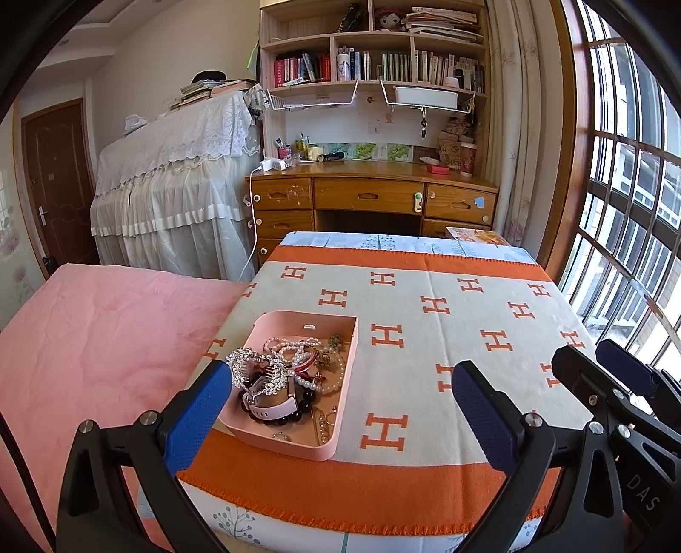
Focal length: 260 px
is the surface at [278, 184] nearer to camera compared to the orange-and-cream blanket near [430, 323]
No
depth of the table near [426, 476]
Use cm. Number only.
20.1
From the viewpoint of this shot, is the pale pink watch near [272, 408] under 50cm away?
Yes
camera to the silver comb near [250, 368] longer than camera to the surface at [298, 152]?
No
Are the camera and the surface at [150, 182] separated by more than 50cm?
Yes
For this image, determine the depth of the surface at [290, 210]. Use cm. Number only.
119.6
